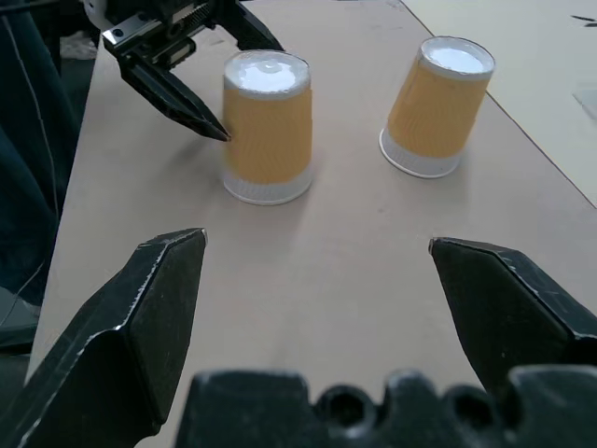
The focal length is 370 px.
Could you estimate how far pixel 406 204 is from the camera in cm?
28.0

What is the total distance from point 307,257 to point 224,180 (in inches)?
3.40

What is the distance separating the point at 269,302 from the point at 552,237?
0.697ft

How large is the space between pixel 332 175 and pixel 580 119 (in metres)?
0.268

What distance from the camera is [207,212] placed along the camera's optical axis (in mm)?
261

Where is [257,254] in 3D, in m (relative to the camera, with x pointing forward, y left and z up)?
(0.243, 0.024, -0.021)

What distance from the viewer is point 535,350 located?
6.3 centimetres

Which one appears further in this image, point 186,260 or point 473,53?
point 473,53

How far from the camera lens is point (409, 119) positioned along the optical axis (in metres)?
0.276

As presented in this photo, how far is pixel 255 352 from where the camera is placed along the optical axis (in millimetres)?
203

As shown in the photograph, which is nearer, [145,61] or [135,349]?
[135,349]

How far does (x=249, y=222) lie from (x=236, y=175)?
3.4 cm

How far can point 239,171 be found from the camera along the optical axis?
0.829ft

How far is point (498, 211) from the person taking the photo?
0.281 m

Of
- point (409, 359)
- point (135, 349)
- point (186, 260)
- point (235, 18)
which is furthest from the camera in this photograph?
point (235, 18)

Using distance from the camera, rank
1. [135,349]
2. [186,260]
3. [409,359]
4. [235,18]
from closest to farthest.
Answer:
[135,349]
[186,260]
[409,359]
[235,18]

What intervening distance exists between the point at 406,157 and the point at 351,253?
99mm

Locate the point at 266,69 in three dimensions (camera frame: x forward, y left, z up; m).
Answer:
(0.227, 0.017, 0.094)

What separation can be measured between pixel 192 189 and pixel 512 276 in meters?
0.237

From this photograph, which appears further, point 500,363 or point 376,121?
point 376,121

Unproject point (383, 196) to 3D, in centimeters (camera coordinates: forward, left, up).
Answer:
(28.4, -6.9, 2.0)

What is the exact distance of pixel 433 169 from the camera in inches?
11.46

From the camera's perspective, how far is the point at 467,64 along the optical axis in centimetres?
24.9
